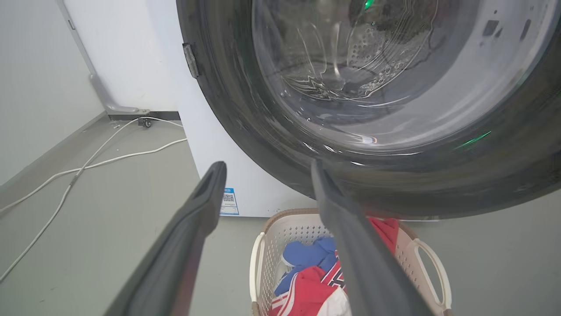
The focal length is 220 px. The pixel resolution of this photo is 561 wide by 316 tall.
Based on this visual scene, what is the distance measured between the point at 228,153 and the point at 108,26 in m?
0.88

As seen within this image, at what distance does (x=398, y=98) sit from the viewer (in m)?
0.37

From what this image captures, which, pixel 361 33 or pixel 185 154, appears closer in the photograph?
pixel 361 33

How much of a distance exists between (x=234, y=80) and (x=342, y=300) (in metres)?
0.38

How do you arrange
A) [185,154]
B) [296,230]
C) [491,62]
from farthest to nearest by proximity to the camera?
[185,154], [296,230], [491,62]

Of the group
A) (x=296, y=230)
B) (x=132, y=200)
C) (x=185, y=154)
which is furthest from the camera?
(x=185, y=154)

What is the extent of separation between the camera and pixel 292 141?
381mm

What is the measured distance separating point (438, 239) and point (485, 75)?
42.3 cm

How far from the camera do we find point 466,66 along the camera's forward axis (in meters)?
0.33

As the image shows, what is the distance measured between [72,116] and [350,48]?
1132 mm

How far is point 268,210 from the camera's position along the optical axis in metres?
0.56

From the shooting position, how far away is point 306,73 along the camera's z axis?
0.38 m

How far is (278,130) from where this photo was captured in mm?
372

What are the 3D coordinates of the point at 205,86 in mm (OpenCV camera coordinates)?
(-111, -100, 325)

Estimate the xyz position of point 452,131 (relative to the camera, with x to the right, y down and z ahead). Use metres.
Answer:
(0.308, -0.036, 0.369)

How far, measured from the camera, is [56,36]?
0.79 m

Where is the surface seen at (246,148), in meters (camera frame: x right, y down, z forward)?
(-0.056, -0.006, 0.383)

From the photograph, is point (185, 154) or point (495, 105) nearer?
point (495, 105)

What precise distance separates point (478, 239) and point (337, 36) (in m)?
0.63

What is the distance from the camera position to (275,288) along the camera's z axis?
414mm

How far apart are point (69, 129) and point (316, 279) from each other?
111.8 centimetres

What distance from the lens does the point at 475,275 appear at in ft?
1.54

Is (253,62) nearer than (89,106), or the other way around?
(253,62)
